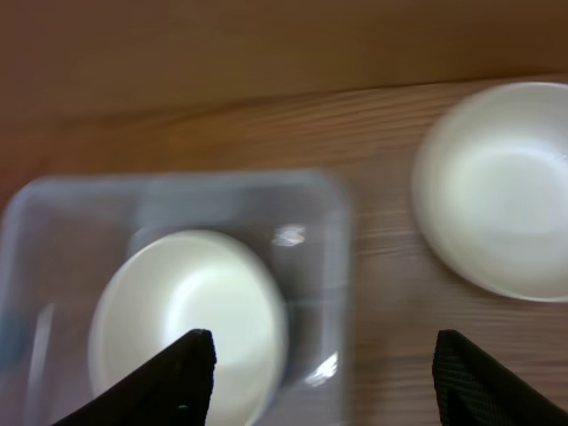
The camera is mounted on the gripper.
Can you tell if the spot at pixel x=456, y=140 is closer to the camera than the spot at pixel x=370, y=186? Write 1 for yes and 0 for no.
1
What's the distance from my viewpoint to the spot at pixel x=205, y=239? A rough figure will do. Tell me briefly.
Close to 311 millimeters.
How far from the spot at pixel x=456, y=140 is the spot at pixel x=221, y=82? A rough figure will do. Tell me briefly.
Estimated: 242 millimeters.
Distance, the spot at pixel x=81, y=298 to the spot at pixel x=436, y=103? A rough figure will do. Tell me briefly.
Somewhere around 387 millimeters.
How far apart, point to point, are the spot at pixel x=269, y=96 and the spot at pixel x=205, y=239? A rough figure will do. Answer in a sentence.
The distance is about 196 millimeters.
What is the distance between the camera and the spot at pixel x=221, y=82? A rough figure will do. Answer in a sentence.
It's about 407 millimeters away.
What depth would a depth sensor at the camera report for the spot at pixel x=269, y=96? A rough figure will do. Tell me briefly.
428 millimeters.
